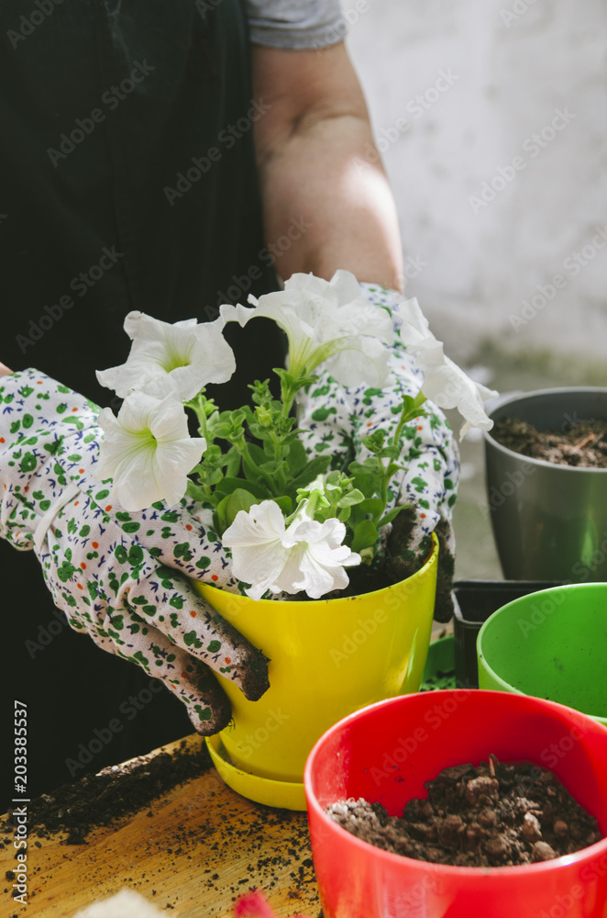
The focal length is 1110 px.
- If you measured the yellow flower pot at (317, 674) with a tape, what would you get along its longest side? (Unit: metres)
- 0.157 m
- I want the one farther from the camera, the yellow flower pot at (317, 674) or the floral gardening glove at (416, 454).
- The floral gardening glove
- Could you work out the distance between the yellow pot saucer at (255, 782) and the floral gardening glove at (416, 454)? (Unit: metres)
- 0.209 m
